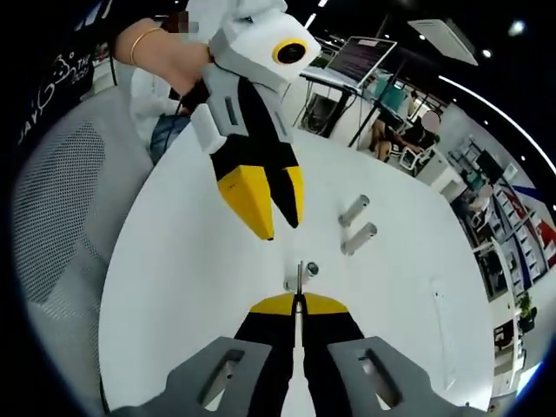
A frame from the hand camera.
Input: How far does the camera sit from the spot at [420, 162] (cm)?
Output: 275.0 centimeters.
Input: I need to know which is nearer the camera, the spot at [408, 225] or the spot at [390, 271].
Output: The spot at [390, 271].
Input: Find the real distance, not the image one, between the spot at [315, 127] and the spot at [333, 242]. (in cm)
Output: 235.1 centimeters.
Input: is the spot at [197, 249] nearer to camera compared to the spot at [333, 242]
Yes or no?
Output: Yes.
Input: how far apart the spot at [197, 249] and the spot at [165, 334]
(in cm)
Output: 11.1 centimeters.
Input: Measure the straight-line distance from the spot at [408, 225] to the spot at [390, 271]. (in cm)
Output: 18.7 centimeters.
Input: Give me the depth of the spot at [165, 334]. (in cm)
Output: 12.6 centimeters.
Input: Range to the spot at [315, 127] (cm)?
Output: 228.6 centimeters.
